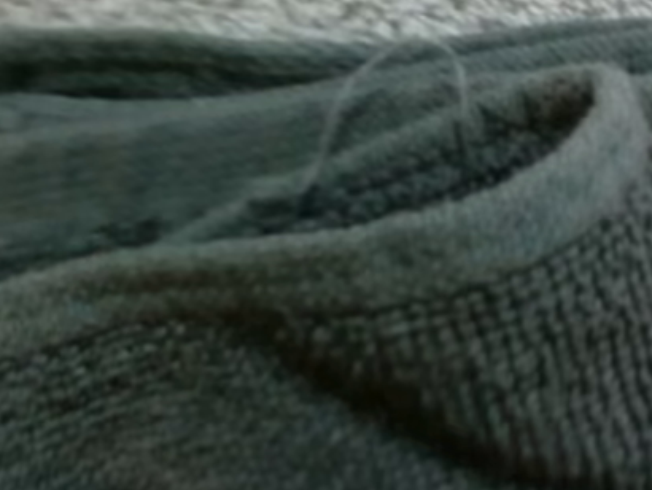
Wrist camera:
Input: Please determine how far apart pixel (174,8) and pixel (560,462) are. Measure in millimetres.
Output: distance from pixel (174,8) to pixel (560,462) is roughly 88mm
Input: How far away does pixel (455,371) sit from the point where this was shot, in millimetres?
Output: The distance between the lens and pixel (455,371) is 140mm.
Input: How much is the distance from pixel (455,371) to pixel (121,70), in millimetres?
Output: The distance separating pixel (455,371) and pixel (121,70) is roughly 63mm.
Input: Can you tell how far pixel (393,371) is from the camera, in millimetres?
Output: The distance between the lens and pixel (393,371) is 115mm.
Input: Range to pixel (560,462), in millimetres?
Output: The z-distance from the camera to pixel (560,462) is 147mm.
